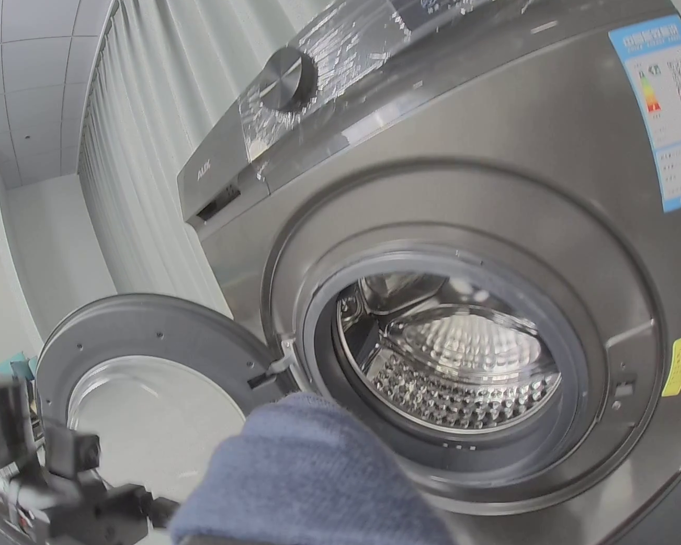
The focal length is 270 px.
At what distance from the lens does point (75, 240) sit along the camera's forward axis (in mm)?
2727

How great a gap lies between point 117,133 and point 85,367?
2.268 m

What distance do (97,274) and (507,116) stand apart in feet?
14.612

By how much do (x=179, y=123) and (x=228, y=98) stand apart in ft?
1.345

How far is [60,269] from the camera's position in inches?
99.72

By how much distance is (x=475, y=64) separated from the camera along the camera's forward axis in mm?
137

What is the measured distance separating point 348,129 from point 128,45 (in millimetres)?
2183

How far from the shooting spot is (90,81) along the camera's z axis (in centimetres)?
161.7

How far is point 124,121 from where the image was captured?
4.638 ft

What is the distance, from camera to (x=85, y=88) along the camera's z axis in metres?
1.667

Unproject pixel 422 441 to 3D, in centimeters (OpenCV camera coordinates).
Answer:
(13.0, 25.6, 37.4)

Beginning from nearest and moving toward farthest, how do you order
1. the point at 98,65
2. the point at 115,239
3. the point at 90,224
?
the point at 98,65 < the point at 115,239 < the point at 90,224

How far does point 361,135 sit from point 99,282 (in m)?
4.326

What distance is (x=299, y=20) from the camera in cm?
63.0

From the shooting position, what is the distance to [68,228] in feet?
8.756

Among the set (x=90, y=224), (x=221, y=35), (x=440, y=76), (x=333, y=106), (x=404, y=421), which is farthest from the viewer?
(x=90, y=224)

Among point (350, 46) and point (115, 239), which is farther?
point (115, 239)

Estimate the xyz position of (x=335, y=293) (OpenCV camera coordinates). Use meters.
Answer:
(-0.005, 0.022, 0.288)

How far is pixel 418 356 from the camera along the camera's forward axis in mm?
587

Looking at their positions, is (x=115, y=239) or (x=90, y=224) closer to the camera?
(x=115, y=239)

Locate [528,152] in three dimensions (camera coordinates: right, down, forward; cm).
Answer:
(12.1, -7.3, 14.7)

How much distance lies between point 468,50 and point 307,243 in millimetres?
228

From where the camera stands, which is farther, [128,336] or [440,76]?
[128,336]
